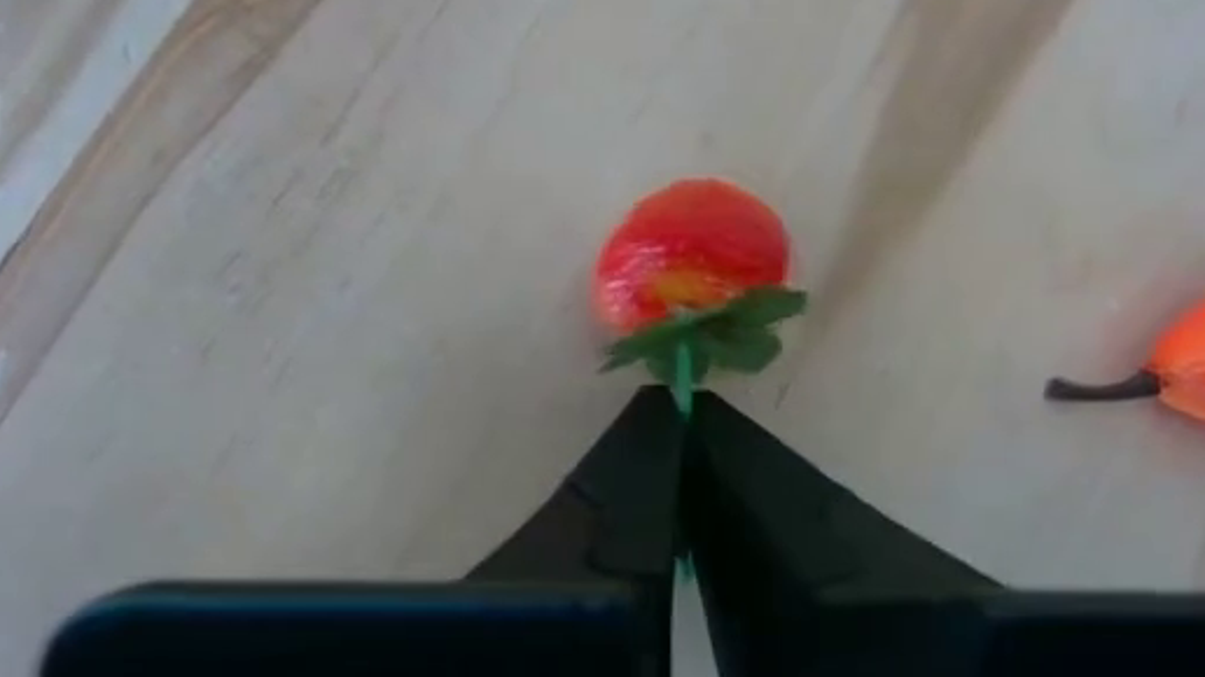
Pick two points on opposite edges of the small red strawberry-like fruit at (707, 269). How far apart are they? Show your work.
Real size ≈ 3.1 cm
Opposite edges: (650, 370), (751, 194)
Size in the image = √((751 - 650)² + (370 - 194)²) = 203 px
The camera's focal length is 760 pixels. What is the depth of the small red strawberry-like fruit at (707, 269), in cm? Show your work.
Depth = focal length · real size / size in the image = 760 · 3.1 / 203 = 11.6 cm
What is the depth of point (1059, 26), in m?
0.137
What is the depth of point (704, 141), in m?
0.124
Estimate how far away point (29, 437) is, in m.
0.103
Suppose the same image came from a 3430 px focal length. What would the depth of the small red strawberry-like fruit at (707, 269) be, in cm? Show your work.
Depth = focal length · real size / size in the image = 3430 · 3.1 / 203 = 52.4 cm
